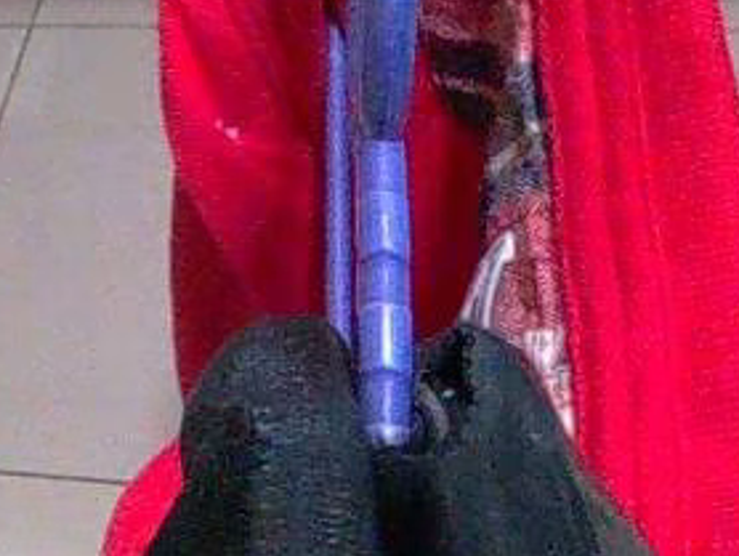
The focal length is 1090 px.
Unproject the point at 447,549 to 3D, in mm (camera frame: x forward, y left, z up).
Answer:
(67, -5, -17)

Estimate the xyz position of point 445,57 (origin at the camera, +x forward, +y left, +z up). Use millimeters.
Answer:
(152, -10, 31)

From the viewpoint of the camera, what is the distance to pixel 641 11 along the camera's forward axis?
0.148 m

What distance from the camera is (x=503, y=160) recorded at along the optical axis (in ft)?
0.471

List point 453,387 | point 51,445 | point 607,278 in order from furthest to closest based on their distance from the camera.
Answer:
point 51,445 > point 607,278 > point 453,387

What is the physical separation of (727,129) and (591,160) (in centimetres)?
2.0

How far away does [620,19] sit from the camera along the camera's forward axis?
0.148 metres

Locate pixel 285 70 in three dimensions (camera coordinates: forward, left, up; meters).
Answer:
(0.156, 0.012, 0.030)

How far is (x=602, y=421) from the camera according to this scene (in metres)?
0.120

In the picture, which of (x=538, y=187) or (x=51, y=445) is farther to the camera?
(x=51, y=445)

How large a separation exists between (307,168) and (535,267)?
3.8 cm

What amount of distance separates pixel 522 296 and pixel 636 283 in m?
0.014

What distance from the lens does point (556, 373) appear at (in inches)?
4.81

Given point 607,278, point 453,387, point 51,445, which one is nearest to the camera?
point 453,387

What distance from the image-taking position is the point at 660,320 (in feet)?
0.435

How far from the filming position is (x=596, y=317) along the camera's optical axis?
126 mm

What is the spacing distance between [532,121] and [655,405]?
4.1cm

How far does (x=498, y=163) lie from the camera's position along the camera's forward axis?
0.471ft

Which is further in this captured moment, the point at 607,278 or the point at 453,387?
the point at 607,278

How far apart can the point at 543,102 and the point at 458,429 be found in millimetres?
78

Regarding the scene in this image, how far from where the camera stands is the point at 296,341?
0.273ft

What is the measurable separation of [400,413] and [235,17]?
0.088 metres
